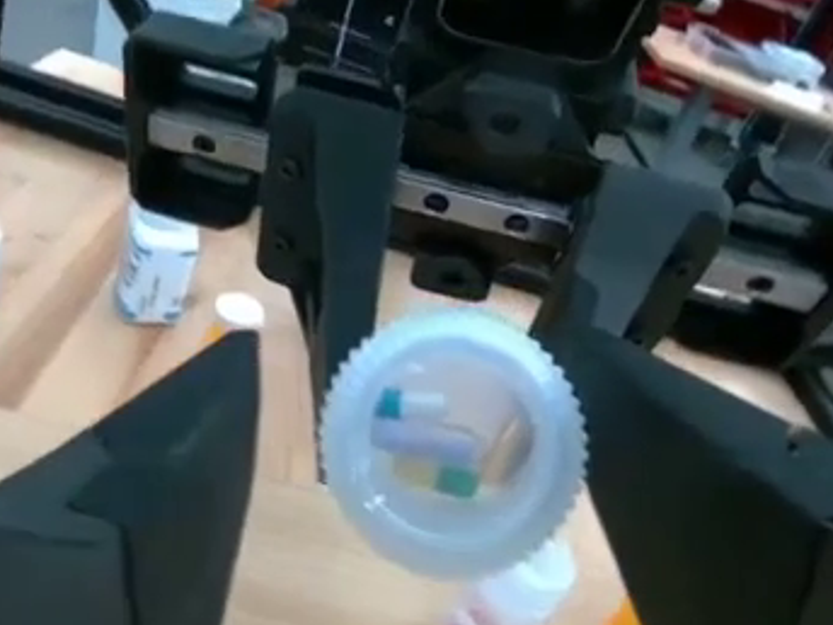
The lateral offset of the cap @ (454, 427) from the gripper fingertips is 4mm to the right.
